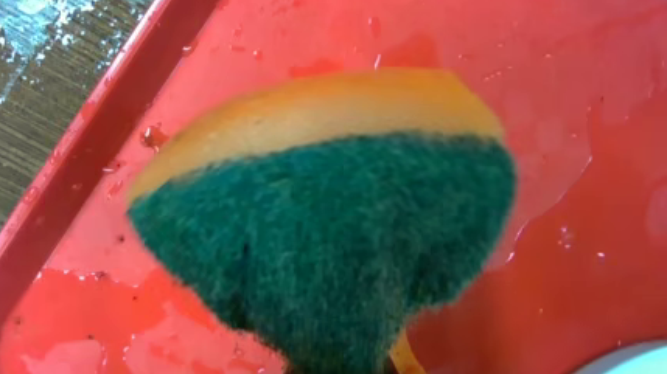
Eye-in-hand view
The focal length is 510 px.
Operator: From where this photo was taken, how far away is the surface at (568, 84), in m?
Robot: 0.198 meters.
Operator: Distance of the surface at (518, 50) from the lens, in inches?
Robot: 7.6 inches.
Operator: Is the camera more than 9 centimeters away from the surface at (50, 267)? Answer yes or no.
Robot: Yes.
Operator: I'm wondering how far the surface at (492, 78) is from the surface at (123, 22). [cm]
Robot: 13.1 centimeters.
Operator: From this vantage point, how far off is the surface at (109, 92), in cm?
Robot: 15.5 centimeters.
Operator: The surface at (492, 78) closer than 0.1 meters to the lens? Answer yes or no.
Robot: No.
